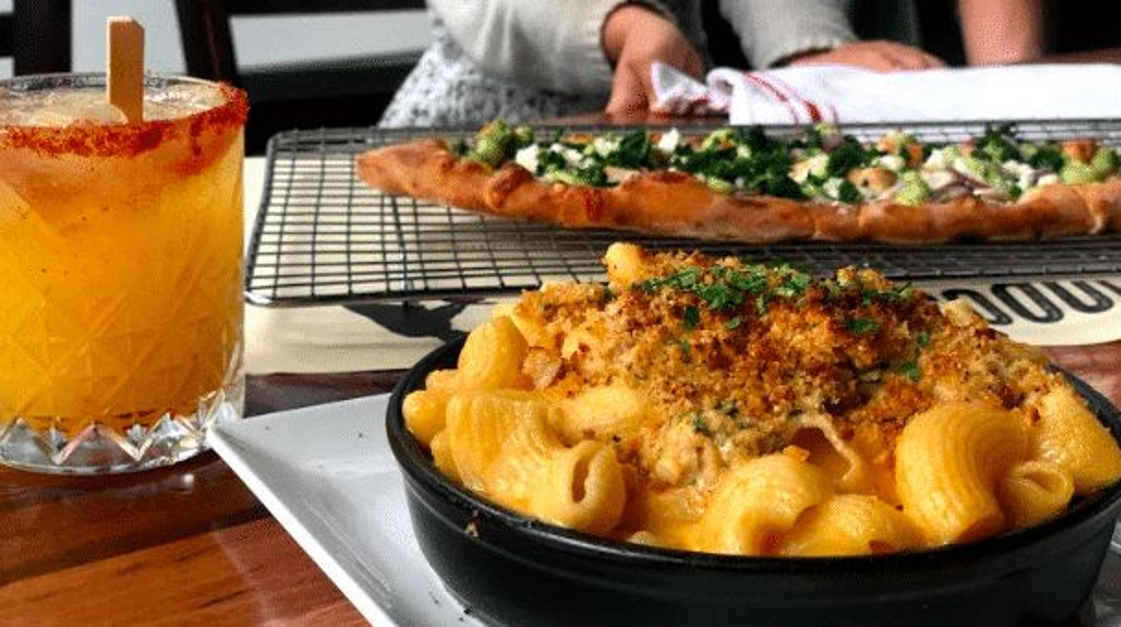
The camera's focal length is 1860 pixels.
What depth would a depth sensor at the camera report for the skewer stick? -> 682 mm
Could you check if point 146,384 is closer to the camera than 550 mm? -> No
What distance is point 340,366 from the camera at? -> 834 mm
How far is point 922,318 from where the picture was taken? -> 629 mm
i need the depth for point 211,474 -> 713 mm
